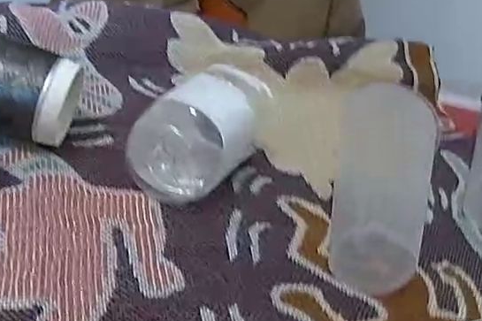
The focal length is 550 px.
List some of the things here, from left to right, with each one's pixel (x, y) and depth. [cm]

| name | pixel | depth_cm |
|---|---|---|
| clear jar with label | [193, 136] | 33.4 |
| frosted plastic cup | [388, 133] | 37.9 |

